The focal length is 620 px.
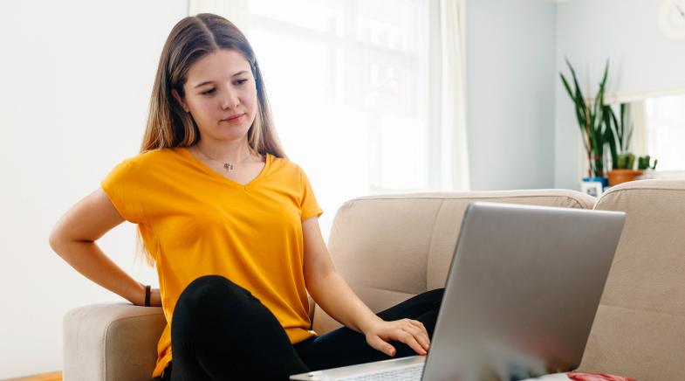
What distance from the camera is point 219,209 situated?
4.15ft

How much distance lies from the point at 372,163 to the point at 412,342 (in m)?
2.96

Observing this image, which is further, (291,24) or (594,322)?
(291,24)

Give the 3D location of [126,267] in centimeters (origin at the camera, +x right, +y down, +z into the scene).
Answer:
(-99, 35, 283)

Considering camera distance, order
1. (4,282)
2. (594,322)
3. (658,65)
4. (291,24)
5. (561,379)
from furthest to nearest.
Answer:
(658,65) > (291,24) > (4,282) > (594,322) > (561,379)

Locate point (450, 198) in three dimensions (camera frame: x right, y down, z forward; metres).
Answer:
(0.26, 0.02, 1.49)

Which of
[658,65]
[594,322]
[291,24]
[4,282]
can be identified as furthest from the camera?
[658,65]

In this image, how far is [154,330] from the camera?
1.32m

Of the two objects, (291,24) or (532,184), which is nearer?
(291,24)

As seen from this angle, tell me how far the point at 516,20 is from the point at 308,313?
13.6 feet

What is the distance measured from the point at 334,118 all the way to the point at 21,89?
5.73ft

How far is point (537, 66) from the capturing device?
17.2 feet

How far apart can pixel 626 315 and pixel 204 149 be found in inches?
36.0

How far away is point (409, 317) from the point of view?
115 cm

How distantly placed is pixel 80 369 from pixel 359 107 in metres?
2.79

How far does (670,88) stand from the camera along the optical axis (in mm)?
4617

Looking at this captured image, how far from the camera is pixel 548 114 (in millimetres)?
5352

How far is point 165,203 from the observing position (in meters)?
1.24

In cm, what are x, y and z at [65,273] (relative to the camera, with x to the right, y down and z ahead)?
(-118, 35, 263)

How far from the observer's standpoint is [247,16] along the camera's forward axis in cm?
318

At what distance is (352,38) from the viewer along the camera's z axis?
12.6 feet

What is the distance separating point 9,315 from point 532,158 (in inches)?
160

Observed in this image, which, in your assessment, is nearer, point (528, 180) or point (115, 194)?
point (115, 194)
